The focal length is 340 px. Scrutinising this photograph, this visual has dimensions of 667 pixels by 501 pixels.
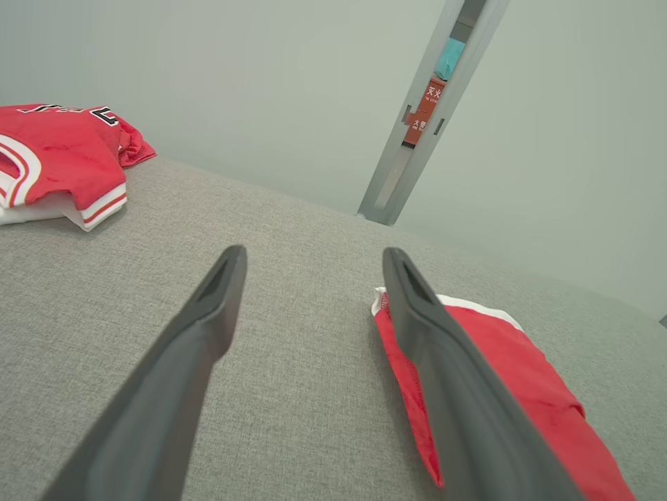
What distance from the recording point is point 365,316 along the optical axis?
30.8cm

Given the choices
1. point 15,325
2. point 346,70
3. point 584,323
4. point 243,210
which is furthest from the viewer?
point 346,70

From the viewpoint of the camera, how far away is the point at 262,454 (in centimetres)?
19.4

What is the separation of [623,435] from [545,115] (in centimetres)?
61.4

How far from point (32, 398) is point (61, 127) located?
262 mm

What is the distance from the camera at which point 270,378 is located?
230 millimetres

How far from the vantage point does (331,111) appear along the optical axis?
0.687m

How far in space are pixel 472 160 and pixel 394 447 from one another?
0.670m

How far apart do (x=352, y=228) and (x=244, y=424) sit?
11.62 inches

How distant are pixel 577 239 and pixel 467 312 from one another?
76.3 centimetres

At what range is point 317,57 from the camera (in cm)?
63.0

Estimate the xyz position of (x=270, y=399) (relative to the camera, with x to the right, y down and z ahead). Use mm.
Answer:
(-40, 96, 219)

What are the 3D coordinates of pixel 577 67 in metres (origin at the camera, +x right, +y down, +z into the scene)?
(0.468, -0.351, 0.659)

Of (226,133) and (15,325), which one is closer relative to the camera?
(15,325)

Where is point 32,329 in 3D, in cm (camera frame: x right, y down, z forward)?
(-19.1, 5.1, 19.7)

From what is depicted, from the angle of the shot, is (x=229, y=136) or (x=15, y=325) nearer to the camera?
(x=15, y=325)

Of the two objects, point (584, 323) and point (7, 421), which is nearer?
point (7, 421)

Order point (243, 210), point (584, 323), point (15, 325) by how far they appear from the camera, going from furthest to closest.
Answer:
point (584, 323)
point (243, 210)
point (15, 325)

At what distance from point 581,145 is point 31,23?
1142mm

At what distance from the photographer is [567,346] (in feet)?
1.279

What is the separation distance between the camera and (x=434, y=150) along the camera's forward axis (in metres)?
0.737

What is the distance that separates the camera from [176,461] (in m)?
0.061

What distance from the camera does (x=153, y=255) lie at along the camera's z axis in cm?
27.9
